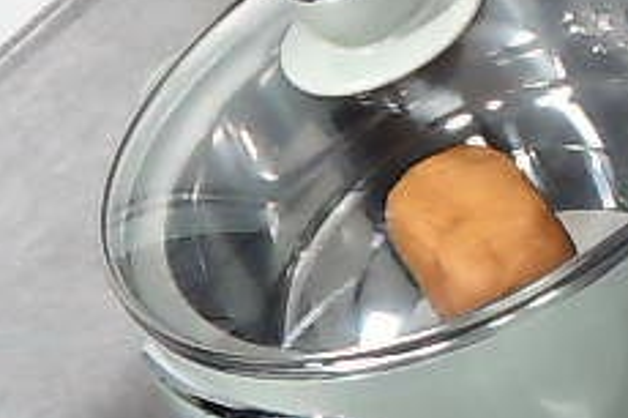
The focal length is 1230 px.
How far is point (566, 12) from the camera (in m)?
0.469
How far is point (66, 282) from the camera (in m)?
0.661
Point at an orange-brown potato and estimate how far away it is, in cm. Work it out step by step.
Pixel: (473, 230)
Opposite edges: (410, 266), (531, 186)
Apparent size = √((531 − 410)² + (266 − 186)²) = 145 px
Actual size ≈ 5.0 cm
Distance = focal length × actual size ÷ apparent size = 1230 × 5.0 ÷ 145 = 42.4 cm
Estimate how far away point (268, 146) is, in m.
0.492
